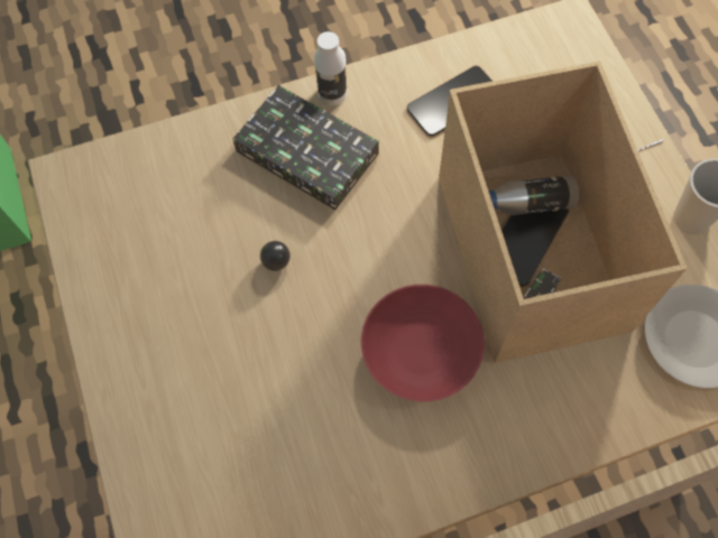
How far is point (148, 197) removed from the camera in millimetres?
1231

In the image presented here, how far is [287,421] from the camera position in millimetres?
1090

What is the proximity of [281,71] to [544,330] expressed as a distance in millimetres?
1325

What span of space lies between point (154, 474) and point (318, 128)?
0.54 metres

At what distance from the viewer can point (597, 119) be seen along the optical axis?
1080 mm

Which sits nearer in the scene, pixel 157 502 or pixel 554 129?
pixel 157 502

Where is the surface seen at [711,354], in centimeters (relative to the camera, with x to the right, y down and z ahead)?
(48.3, 11.7, 110.9)

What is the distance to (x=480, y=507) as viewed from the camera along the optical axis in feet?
3.41

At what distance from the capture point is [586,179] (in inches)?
45.94

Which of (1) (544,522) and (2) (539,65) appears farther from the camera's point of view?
(2) (539,65)

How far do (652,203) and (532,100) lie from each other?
0.728 ft

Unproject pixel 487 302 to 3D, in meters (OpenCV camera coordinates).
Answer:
(0.170, 0.044, 1.078)

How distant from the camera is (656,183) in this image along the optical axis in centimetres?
122.3

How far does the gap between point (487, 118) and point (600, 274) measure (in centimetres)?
27.9

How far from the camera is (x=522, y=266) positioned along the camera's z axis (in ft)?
3.81

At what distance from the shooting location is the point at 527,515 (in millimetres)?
1669

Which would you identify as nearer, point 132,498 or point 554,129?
point 132,498
